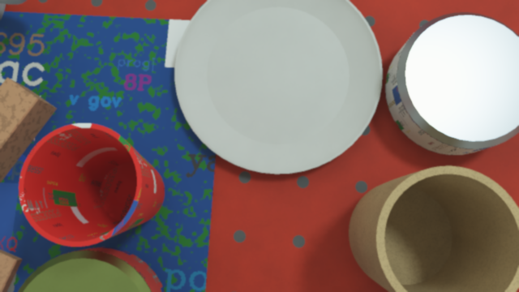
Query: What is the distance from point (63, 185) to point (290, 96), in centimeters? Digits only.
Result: 14.7
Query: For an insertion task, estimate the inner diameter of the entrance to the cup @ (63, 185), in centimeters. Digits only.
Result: 5.3
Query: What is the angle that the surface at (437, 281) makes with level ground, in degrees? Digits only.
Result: 88
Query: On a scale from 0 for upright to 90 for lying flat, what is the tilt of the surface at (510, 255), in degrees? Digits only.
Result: 0
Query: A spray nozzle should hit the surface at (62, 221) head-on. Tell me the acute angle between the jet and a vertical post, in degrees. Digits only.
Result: 85
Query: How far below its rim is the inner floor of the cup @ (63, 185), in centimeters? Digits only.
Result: 7.7
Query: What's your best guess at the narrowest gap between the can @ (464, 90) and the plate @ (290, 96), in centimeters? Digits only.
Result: 0.4
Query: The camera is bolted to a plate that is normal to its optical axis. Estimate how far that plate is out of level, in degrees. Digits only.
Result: 9
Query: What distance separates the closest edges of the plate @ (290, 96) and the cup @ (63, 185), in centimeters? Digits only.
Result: 3.4
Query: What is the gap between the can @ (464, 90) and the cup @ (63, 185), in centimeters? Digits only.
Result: 15.1
